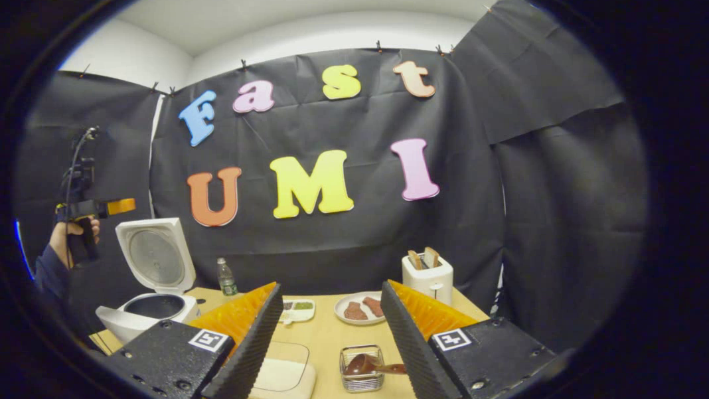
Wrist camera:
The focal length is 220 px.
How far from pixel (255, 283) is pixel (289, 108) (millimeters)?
984 mm
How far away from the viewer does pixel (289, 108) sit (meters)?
0.936 m
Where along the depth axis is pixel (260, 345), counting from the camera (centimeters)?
8.0 cm
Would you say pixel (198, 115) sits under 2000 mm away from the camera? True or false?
true
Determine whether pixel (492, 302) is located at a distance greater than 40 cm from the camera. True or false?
true
